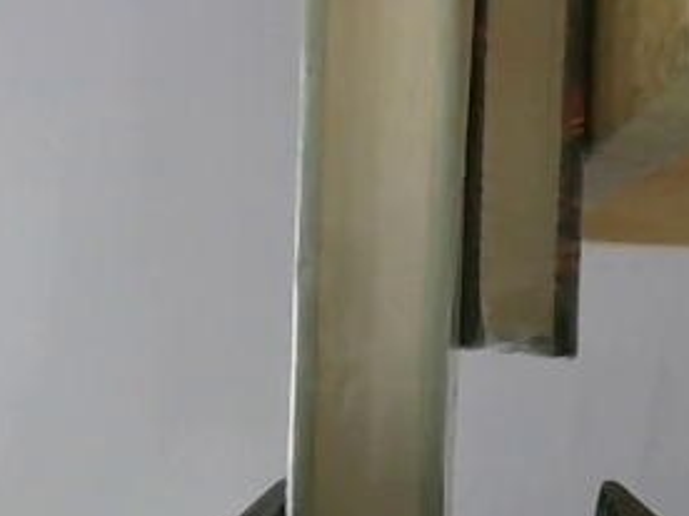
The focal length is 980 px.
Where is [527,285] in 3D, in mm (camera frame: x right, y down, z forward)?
(27, 4, 141)

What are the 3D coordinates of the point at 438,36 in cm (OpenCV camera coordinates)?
(1.1, -2.5, 11.1)

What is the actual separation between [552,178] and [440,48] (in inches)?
1.49

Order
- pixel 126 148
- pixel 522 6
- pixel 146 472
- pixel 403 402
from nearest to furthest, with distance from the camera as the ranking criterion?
1. pixel 403 402
2. pixel 522 6
3. pixel 126 148
4. pixel 146 472

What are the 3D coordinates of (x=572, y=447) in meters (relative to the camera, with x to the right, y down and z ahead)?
(0.168, 0.139, 0.695)

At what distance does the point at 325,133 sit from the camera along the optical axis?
0.112m

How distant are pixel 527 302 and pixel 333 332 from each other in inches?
1.62

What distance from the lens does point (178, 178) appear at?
660mm

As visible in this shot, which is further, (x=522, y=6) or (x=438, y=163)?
(x=522, y=6)

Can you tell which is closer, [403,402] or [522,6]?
[403,402]

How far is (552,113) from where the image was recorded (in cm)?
14.2

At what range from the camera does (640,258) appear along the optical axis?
65.1cm

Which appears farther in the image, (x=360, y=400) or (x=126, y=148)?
(x=126, y=148)

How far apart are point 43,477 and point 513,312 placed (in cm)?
65.8

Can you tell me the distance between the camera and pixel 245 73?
63.7 centimetres

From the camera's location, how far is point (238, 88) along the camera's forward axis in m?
0.640

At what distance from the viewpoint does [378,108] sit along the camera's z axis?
111 millimetres

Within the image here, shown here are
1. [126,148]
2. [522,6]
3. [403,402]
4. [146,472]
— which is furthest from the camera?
[146,472]

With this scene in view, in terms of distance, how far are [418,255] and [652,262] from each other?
57.6 centimetres

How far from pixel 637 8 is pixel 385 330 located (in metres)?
0.049

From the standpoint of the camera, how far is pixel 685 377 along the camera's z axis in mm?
673

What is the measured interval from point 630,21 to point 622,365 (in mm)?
588

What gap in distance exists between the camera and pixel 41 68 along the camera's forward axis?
645 mm
